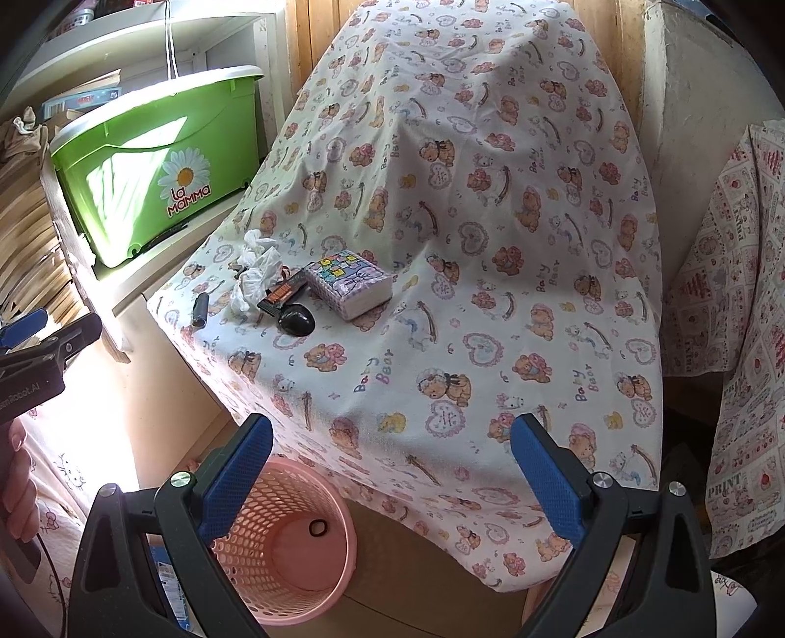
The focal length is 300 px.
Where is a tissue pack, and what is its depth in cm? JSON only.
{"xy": [351, 284], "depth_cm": 25.3}
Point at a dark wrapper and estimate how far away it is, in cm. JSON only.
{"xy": [282, 294], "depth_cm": 27.6}
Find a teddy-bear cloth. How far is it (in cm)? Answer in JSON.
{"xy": [466, 245], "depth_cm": 29.7}
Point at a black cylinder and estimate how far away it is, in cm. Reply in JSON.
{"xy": [199, 308], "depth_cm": 27.1}
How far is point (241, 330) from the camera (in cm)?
26.0
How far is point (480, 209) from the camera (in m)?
0.28
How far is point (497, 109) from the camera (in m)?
0.26
